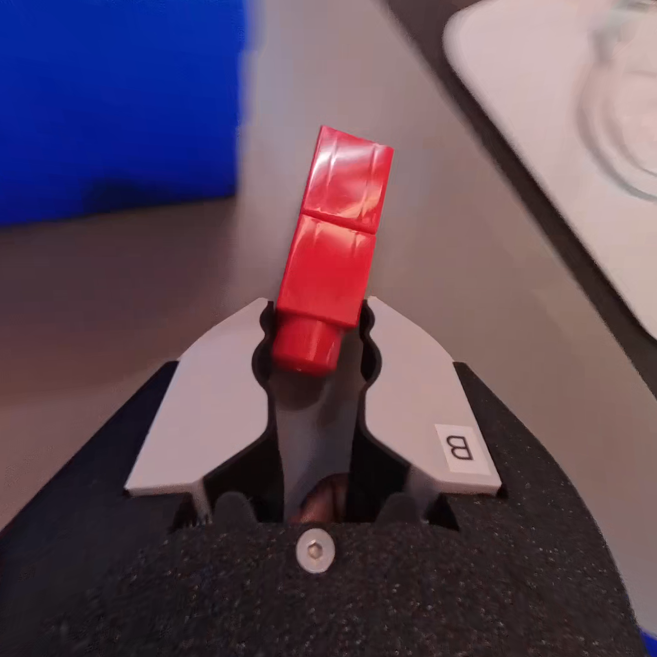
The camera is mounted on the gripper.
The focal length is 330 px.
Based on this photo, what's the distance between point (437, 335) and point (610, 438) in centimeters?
The distance is about 11 cm.
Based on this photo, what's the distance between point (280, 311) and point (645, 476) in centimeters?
The distance is about 20 cm.
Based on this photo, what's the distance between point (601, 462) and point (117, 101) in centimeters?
The distance is about 24 cm.
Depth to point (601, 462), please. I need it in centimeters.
The depth is 17 cm.
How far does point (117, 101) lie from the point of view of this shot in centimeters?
8 cm, roughly.
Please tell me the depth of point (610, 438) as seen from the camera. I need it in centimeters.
Roughly 17 cm.
